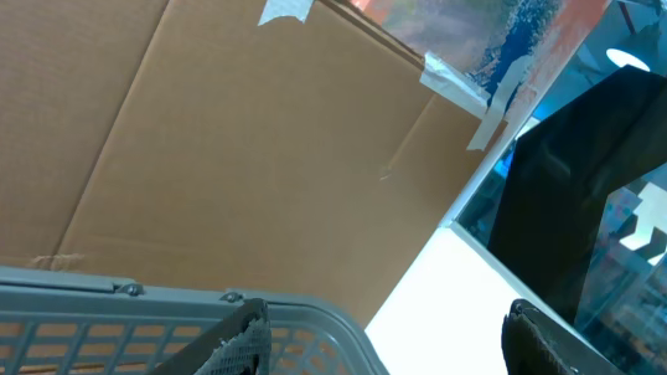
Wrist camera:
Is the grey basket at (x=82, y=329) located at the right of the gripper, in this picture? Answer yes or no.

no

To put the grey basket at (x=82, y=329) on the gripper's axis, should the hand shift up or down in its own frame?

down

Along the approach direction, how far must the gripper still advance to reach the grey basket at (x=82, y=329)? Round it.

7 inches

